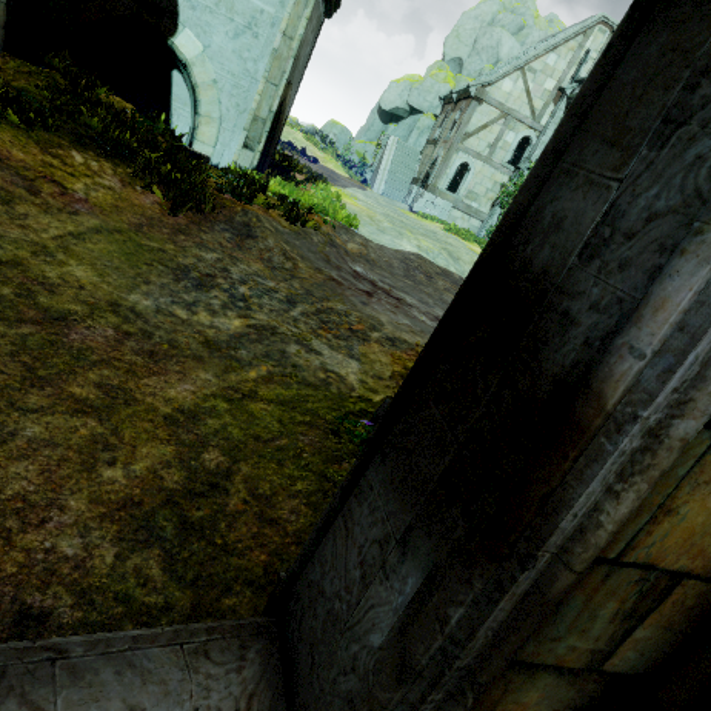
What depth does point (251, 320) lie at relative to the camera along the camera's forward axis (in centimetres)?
539

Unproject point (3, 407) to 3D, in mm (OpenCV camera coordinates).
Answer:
(-2180, 313, 3092)

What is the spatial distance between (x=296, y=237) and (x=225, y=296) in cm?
342

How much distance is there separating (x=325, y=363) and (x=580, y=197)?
4.06 metres

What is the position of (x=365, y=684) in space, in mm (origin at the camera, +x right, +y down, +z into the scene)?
(29, 962, 1480)

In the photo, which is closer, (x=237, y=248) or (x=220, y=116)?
(x=237, y=248)

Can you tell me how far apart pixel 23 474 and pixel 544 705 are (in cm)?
276

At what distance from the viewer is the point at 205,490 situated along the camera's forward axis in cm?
325

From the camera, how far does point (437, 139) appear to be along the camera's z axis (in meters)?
31.8

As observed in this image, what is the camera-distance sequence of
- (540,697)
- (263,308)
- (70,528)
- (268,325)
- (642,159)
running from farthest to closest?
(263,308), (268,325), (70,528), (540,697), (642,159)

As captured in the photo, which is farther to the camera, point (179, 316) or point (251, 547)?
point (179, 316)

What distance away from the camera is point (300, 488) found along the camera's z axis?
138 inches

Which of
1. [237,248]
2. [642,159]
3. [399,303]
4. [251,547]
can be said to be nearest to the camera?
[642,159]

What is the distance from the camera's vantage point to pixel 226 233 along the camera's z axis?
7532 mm

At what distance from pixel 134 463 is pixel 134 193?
4.97 m

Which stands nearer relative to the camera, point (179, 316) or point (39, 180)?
point (179, 316)

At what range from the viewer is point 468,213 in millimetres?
29227

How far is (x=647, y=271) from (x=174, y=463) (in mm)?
3076

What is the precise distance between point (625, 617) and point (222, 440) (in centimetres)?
286

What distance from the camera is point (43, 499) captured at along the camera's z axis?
273cm

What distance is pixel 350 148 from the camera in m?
43.2

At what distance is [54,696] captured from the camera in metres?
1.60

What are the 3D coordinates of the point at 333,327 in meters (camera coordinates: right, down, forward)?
(-0.28, -0.37, 6.19)
